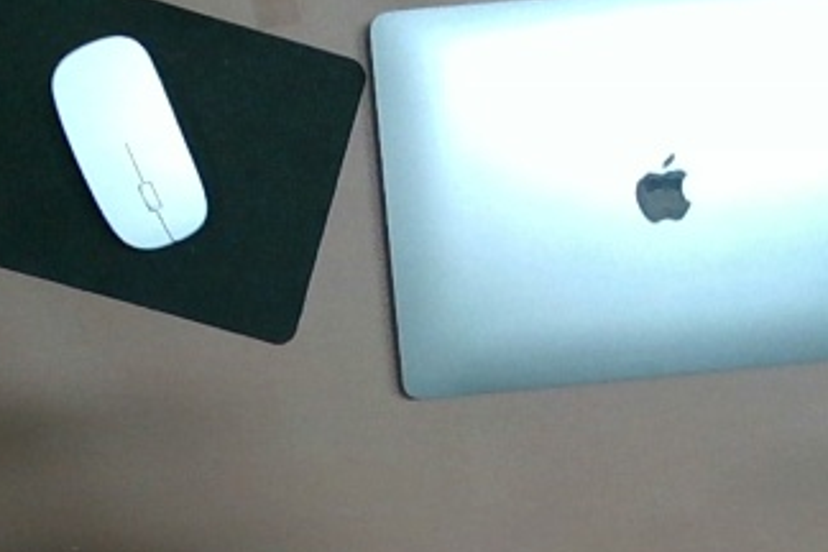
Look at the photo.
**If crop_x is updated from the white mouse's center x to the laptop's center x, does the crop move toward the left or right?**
right

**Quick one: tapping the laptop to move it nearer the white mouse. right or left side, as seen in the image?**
right

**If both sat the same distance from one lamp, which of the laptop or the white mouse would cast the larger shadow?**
the laptop

